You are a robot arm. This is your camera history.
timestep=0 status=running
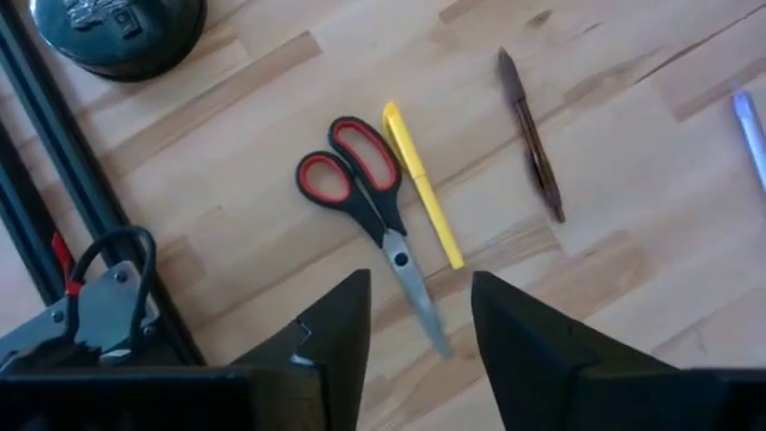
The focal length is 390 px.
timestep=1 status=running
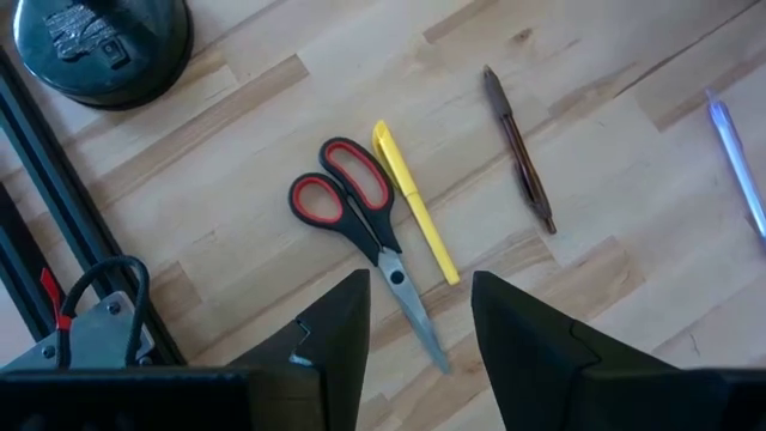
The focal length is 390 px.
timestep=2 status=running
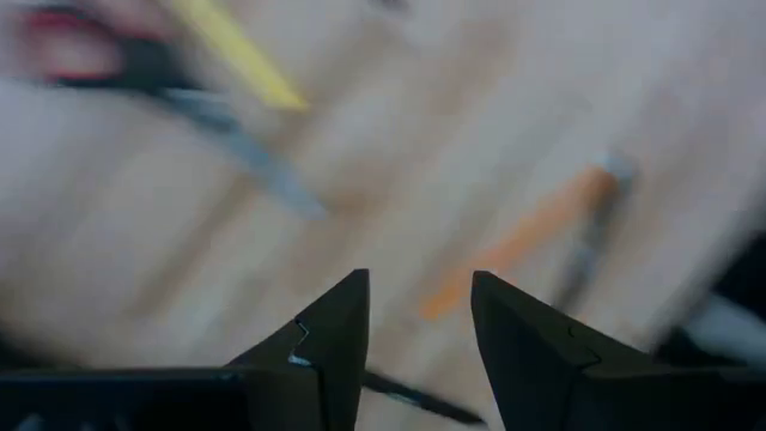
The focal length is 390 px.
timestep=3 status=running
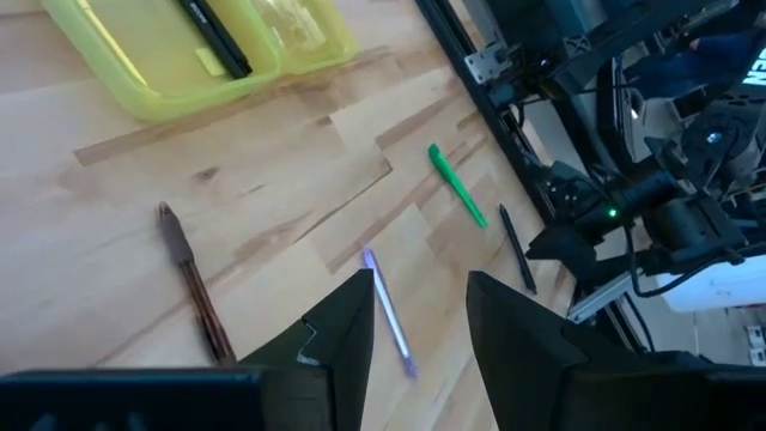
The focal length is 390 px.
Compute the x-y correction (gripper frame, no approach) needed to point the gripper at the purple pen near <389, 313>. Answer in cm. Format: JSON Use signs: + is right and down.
{"right_cm": -1, "down_cm": 16}
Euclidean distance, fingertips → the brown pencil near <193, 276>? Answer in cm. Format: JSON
{"result_cm": 21}
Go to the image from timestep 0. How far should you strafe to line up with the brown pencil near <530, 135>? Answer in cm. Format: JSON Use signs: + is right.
{"right_cm": 10}
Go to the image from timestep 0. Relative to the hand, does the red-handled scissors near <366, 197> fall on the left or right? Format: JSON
{"result": "left"}
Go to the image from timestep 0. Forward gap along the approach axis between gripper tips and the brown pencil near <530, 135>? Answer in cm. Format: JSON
{"result_cm": 20}
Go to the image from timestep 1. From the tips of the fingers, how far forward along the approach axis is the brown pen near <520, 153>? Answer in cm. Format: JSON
{"result_cm": 20}
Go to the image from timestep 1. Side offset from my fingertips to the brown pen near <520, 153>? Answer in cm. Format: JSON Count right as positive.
{"right_cm": 9}
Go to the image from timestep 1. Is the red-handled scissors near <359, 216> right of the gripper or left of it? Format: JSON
{"result": "left"}
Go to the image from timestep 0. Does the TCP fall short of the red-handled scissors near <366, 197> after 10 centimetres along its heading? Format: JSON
{"result": true}
